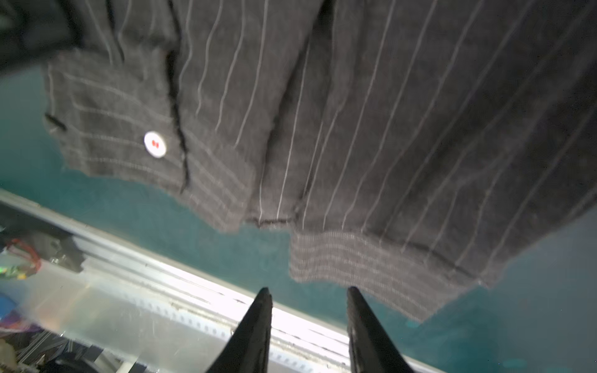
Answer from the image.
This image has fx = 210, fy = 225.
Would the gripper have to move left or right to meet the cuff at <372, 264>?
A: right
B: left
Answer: A
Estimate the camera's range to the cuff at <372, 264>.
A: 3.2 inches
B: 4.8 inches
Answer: B
